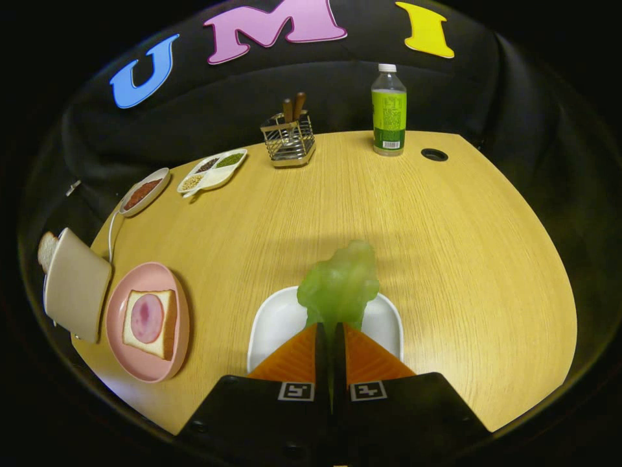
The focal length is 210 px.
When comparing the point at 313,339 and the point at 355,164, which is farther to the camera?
the point at 355,164

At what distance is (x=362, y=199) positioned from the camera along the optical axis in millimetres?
283

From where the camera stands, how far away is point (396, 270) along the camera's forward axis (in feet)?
0.650

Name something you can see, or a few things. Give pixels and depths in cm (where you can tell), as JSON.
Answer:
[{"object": "pink plate", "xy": [127, 354]}, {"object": "white tray", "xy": [276, 324], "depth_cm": 18.0}, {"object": "green-labelled bottle", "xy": [389, 114], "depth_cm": 27.8}, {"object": "beige toaster", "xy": [78, 285]}, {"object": "pale green leafy greens", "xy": [341, 281]}, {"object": "white cord", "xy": [111, 234]}]

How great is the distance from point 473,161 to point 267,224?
1.341ft

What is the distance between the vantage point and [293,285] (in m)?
0.212

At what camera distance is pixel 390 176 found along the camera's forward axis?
1.018ft

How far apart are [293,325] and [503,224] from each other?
0.986 feet

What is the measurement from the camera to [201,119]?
0.473 meters

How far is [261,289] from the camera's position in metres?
0.216

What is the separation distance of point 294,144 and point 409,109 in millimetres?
387

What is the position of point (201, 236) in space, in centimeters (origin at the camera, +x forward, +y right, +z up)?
(30.0, -17.1, -0.3)

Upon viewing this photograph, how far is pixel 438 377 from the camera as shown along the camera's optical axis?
0.178 feet

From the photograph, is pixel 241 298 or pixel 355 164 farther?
pixel 355 164

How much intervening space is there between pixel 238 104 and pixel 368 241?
0.538m

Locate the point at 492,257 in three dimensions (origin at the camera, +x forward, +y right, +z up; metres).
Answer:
(0.176, 0.205, -0.029)

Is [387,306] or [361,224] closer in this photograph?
[387,306]

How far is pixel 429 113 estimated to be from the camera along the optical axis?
17.89 inches
